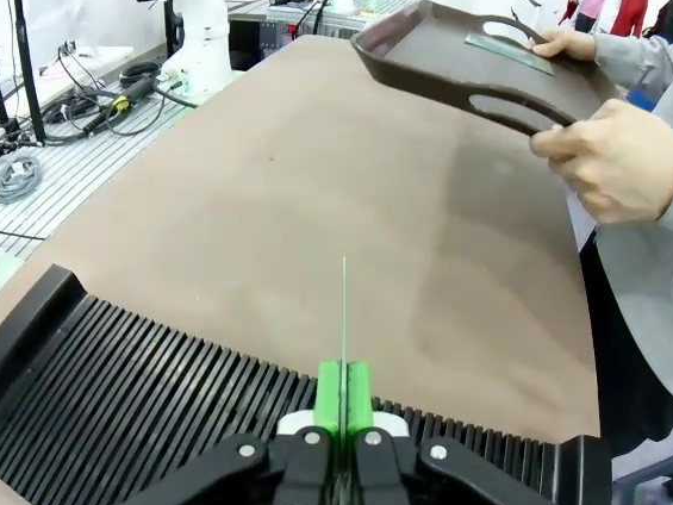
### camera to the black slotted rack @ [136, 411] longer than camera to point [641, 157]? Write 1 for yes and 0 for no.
1

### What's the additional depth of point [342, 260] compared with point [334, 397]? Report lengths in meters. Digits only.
0.300

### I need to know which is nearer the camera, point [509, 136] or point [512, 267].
point [512, 267]

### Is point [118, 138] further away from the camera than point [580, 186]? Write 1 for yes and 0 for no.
1

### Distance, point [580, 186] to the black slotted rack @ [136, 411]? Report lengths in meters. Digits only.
0.349

